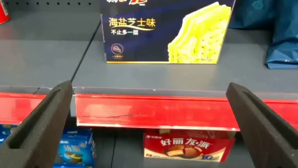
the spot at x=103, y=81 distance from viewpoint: 26.3 centimeters
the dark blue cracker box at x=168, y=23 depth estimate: 26.8 centimeters
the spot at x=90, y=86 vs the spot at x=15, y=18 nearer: the spot at x=90, y=86
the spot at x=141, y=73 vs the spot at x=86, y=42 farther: the spot at x=86, y=42
